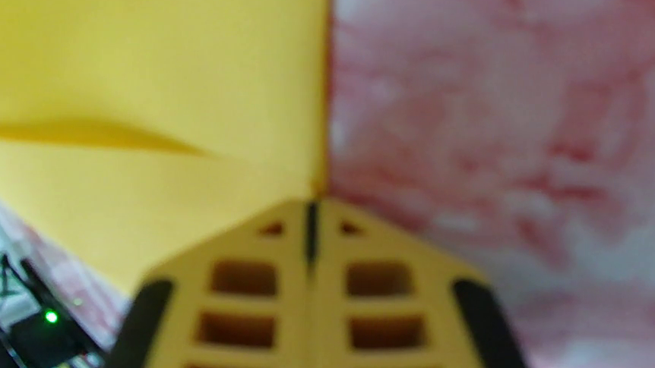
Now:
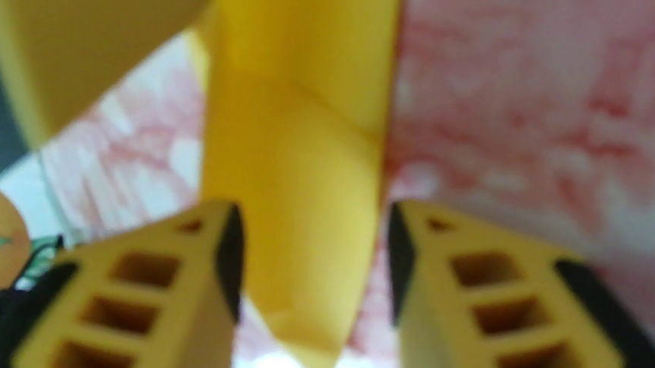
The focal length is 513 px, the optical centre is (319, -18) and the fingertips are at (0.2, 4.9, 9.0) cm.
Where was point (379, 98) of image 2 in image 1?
[311, 141]
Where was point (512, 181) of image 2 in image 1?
[465, 223]
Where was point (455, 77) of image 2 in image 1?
[395, 120]
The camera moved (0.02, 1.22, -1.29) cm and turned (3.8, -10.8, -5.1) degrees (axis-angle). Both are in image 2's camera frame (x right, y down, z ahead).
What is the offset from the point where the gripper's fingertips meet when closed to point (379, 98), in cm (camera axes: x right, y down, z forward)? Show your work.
Same point in image 1: (311, 141)
Lens distortion: small
Without the rotation = (311, 141) rotated by (-3.8, 10.8, 5.1) degrees = (393, 184)
Parallax in y = 184 - 98 = 86 px
Pixels from centre = 184 - (-18) = 202 px
Depth = (focal length × move down - pixels from centre × move ahead) / parallax = (513 × 1.22 - 202 × (-1.29)) / 86 = (625.86 - (-260.58)) / 86 = 886.44 / 86 = 10.3 cm
Right of the camera = (x - centre x) × depth / focal length = (379 - 319) × 10.3 / 513 = 1.2 cm
Down from the camera = (y - centre y) × depth / focal length = (98 - (-18)) × 10.3 / 513 = 2.3 cm
From the fingertips = (right, down, depth) - fingertips = (1.2, 2.3, 10.3) - (0.2, 4.9, 9.0) = (1.0, -2.6, 1.3) cm
Between the fingers? no
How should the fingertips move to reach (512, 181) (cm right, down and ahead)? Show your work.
Same point in image 1: (465, 223)
Lens distortion: too large to triangulate
Estimated depth ≈ 7.9 cm
Right of the camera ≈ 3.4 cm
Down from the camera ≈ 3.5 cm
From the fingertips = (right, down, depth) - fingertips = (3.4, 3.5, 7.9) - (0.2, 4.9, 9.0) = (3.2, -1.4, -1.1) cm
Between the fingers? maybe
